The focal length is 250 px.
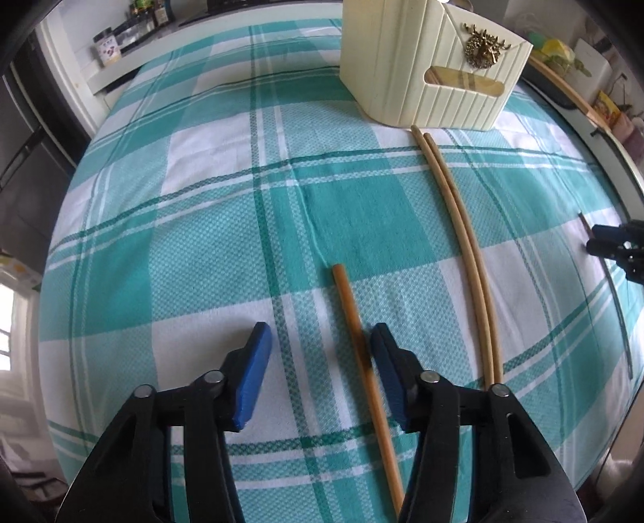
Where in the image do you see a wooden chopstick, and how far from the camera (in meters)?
(354, 318), 0.124 meters

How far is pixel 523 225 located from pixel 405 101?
5.49 inches

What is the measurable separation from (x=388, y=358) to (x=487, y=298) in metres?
0.09

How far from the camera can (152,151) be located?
181 millimetres

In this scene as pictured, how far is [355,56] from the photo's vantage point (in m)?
0.17

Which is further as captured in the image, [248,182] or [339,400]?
[248,182]

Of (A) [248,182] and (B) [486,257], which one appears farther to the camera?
(A) [248,182]

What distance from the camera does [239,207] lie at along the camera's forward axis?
151 millimetres

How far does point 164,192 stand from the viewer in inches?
6.29

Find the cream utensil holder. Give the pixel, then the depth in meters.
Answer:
(435, 81), 0.140 meters

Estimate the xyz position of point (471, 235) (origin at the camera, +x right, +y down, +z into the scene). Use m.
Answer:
(0.099, -0.020, 0.141)

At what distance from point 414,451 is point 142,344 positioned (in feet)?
0.55

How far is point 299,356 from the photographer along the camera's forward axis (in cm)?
11.8

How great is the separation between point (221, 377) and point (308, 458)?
0.07 metres

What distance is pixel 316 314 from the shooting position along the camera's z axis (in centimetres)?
12.7

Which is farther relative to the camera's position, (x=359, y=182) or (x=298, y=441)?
(x=359, y=182)

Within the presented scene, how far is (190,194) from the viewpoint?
0.16 meters

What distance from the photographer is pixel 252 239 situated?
0.14 metres

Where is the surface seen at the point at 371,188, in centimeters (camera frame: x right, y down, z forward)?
(3.4, -5.2, 15.8)
